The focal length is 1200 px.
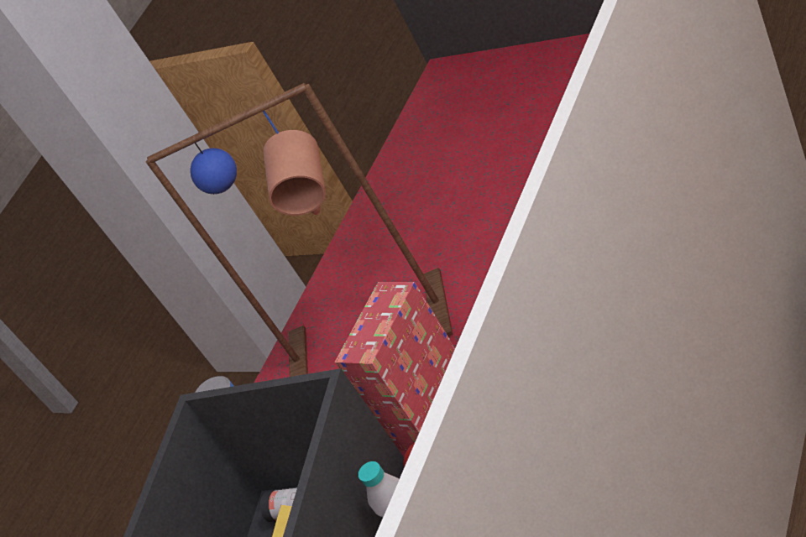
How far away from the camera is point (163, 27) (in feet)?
16.855

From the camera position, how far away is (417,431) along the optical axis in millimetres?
1676

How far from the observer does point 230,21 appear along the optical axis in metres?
4.871

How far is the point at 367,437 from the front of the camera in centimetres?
160.8

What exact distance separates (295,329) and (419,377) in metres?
0.413

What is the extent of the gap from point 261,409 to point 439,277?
44.0 cm

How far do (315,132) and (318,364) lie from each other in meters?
2.067

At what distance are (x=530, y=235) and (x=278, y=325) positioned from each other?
183.3cm

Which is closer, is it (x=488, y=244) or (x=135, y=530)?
(x=135, y=530)

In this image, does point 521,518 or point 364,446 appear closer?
point 521,518

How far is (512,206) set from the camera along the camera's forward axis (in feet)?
6.668

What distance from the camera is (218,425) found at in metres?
1.702

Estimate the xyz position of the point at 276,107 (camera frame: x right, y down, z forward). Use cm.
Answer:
(-31.7, -40.4, 302.2)

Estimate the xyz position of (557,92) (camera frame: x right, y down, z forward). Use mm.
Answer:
(285, -324, 2216)

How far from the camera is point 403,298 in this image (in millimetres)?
1656

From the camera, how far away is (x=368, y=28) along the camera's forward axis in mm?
4292

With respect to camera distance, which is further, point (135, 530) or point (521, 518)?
point (135, 530)

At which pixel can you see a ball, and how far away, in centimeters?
[213, 171], 170.2 centimeters
